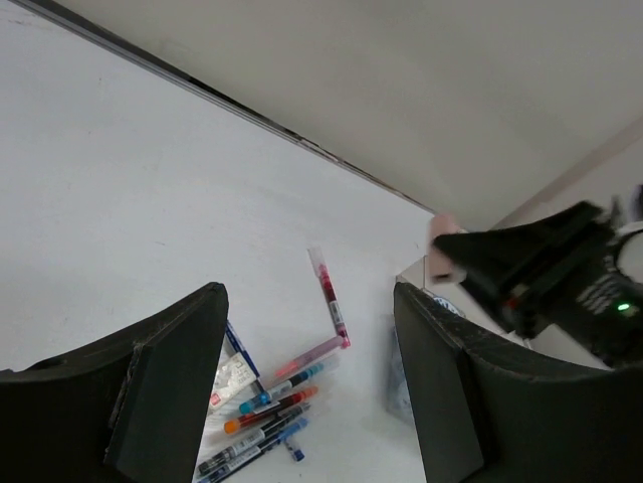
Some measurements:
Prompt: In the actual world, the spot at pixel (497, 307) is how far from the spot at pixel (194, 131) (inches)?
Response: Just about 16.7 inches.

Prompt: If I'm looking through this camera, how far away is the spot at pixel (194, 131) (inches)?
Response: It's roughly 20.5 inches from the lens.

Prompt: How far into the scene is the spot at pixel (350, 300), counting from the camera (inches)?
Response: Depth: 20.5 inches.

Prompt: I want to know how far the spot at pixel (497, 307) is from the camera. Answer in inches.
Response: 12.1 inches or so.

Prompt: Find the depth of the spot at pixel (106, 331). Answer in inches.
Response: 12.5 inches or so.

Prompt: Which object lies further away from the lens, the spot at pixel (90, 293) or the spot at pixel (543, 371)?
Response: My answer is the spot at pixel (90, 293).

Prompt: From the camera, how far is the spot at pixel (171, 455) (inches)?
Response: 3.7 inches.

